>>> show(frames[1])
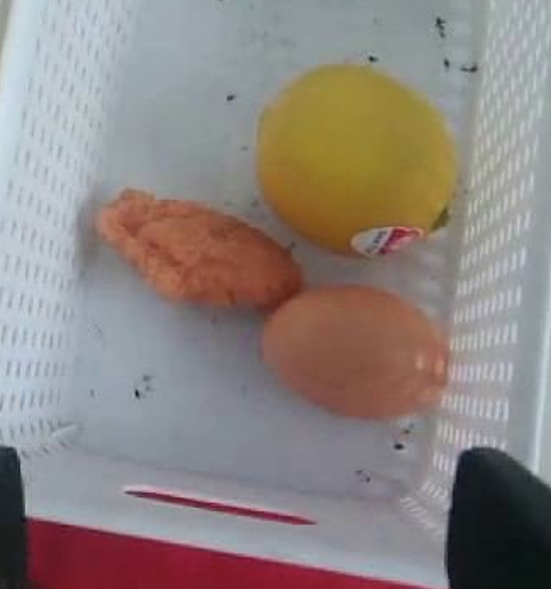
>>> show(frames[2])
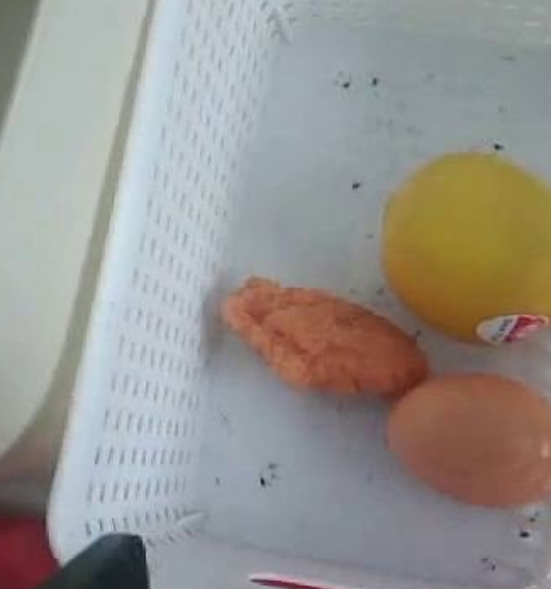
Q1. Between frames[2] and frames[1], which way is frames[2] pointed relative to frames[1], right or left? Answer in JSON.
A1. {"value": "left"}

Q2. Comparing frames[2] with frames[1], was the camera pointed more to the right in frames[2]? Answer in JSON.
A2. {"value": "no"}

